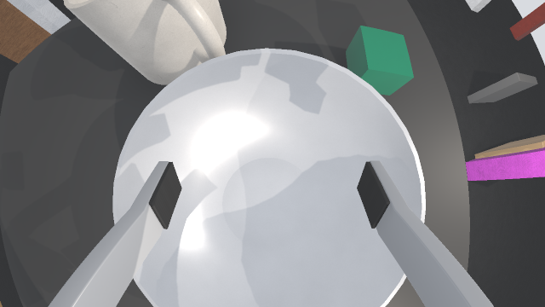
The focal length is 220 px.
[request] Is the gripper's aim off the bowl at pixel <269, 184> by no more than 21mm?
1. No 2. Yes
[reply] 1
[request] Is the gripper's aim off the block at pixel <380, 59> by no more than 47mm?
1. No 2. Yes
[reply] 1
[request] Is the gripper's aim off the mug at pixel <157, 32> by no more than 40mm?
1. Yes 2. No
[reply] 2
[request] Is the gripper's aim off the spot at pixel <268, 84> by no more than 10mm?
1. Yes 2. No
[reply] 2
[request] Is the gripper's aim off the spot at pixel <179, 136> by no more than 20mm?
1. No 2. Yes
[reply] 1
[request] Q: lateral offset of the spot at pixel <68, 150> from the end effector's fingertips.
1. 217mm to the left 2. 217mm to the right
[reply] 1
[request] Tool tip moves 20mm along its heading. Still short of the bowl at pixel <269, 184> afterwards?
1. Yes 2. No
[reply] 1
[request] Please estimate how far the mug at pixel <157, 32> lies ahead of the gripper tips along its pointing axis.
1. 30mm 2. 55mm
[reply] 2
